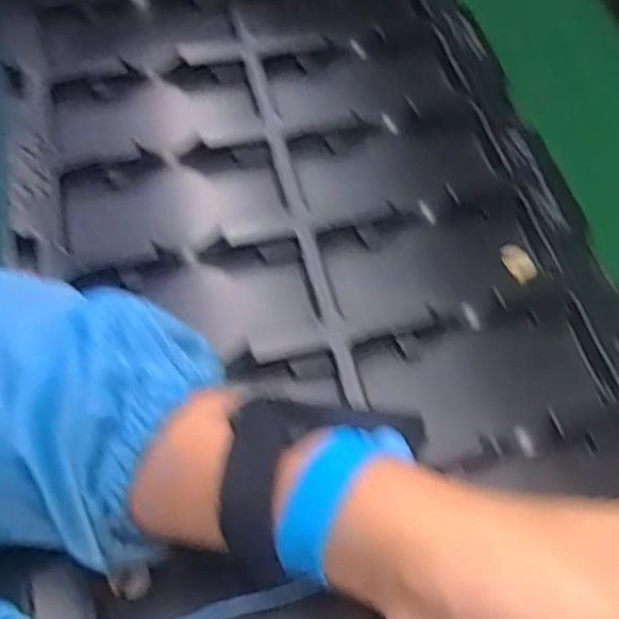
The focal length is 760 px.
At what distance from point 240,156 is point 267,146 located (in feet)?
0.06

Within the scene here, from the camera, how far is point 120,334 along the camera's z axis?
306 millimetres

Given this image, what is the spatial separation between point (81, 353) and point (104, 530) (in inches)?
2.74

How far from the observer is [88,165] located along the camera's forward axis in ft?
1.64

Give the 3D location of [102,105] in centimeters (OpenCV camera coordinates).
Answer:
(-13.7, -13.6, 54.6)

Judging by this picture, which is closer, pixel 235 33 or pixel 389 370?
pixel 389 370

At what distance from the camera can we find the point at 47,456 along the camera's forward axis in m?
0.30

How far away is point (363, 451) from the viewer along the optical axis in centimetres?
26.6

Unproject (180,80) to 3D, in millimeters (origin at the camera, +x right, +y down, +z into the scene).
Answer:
(-87, -158, 557)

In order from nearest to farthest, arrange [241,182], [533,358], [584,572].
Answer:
1. [584,572]
2. [533,358]
3. [241,182]

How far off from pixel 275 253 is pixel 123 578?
0.20 m

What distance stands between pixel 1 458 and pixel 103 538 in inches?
1.93

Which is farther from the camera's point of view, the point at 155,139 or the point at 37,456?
the point at 155,139

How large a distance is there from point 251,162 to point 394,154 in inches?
3.66

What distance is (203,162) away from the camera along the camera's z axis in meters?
0.51

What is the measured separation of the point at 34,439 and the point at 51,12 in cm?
40.2

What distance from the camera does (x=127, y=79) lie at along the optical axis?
1.814 feet

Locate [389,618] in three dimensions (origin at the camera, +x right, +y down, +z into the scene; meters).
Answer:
(0.028, 0.108, 0.255)

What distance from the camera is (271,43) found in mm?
564

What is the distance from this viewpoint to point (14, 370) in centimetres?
30.4

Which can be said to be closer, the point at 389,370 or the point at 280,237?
the point at 389,370

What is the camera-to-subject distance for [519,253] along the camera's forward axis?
1.482 ft

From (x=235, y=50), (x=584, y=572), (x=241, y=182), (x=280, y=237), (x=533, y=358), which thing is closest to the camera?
(x=584, y=572)
